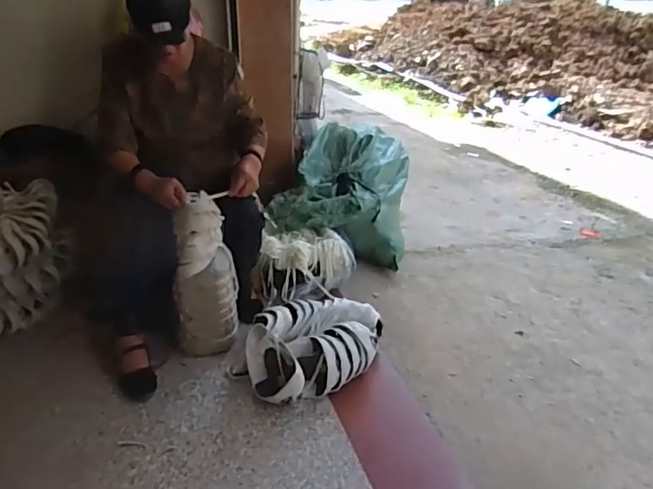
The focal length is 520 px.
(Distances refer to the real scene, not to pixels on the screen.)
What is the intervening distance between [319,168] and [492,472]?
1.389 metres

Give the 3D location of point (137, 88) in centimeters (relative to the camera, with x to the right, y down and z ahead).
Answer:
(-54.8, -45.2, 150.8)

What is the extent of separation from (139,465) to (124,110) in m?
0.952

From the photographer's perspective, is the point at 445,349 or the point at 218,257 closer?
the point at 218,257

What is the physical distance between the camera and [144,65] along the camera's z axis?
150.6 centimetres

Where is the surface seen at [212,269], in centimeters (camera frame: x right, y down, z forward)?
(-30.9, 6.6, 140.4)

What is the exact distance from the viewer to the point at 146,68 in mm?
1509

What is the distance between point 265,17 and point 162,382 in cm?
150.1

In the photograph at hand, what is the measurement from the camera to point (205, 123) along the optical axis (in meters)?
1.580

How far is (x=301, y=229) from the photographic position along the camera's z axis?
196.8 cm

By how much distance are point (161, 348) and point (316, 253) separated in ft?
1.932

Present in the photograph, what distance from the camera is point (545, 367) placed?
5.465 ft

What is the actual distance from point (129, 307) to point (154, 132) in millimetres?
537

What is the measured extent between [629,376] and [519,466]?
2.261 feet

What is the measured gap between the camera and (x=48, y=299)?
1.670 meters

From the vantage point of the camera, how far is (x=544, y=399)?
1.515 m

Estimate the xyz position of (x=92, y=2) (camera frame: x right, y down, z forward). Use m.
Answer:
(-0.865, -0.896, 1.924)

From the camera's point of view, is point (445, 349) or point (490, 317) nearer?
point (445, 349)

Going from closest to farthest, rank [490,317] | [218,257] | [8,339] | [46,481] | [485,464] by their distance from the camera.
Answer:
1. [46,481]
2. [485,464]
3. [218,257]
4. [8,339]
5. [490,317]

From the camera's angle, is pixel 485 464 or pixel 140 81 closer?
pixel 485 464

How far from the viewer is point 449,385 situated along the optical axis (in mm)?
1512

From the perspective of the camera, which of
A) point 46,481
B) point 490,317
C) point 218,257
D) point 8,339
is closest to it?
point 46,481

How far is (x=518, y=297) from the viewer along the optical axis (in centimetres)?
205.4
